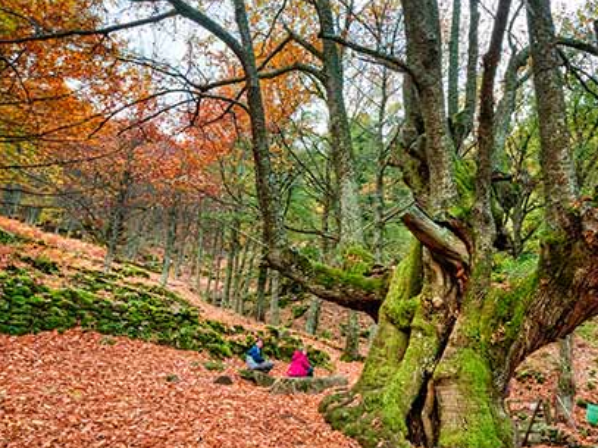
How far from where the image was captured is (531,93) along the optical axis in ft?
35.0

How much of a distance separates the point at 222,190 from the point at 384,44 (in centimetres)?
1019

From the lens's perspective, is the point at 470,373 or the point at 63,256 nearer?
the point at 470,373

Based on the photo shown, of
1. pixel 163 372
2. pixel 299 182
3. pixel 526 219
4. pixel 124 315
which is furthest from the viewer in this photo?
pixel 299 182

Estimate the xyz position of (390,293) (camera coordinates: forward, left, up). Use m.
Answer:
(5.51, -1.26, -0.91)

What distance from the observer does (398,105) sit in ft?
49.7

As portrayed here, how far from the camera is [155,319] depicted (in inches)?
403

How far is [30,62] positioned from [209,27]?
6.92m

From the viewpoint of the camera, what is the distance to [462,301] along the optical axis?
15.6 feet

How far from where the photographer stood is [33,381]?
5441 millimetres

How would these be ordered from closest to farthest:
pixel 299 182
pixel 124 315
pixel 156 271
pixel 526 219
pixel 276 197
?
pixel 276 197 → pixel 124 315 → pixel 526 219 → pixel 299 182 → pixel 156 271

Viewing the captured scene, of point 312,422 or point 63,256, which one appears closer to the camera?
point 312,422

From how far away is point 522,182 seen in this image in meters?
6.18

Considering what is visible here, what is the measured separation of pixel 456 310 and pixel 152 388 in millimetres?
4008

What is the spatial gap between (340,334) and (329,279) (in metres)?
16.0

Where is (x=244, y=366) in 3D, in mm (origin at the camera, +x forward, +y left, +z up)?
(9393, 1077, -3027)

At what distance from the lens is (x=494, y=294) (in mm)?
4627

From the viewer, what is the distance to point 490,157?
3844mm

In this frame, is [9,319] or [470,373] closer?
[470,373]

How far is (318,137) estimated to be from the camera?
1355 cm

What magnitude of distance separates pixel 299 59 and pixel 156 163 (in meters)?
7.90

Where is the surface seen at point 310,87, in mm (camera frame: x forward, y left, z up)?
(12586, -434, 4273)

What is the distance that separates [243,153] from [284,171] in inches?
103
